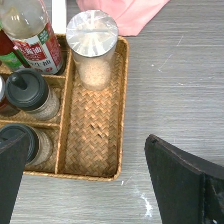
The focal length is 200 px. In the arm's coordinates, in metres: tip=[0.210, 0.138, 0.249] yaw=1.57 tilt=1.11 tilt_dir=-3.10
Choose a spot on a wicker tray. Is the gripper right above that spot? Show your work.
Wicker tray: pixel (94, 121)
Where the gripper would land: (96, 153)
Offset right in the picture ~ -0.003 m
Offset up in the picture ~ 0.060 m
Picture right, in the arm's axes = (cos(yaw), sin(yaw)) = (cos(1.57), sin(1.57)) = (0.001, 1.000)
Picture up, in the arm's axes = (-sin(yaw), cos(yaw)) = (-1.000, 0.001)
Move = offset right * picture right + offset up * picture up = -0.003 * (0.001, 1.000) + 0.060 * (-1.000, 0.001) = (-0.060, -0.003) m
Goal = tip + move = (0.210, 0.138) + (-0.060, -0.003) = (0.150, 0.135) m
Distance to move = sqrt((-0.060)**2 + (-0.003)**2) = 0.060 m
Lined up (within 0.02 m)? 0.060 >= 0.02, so no
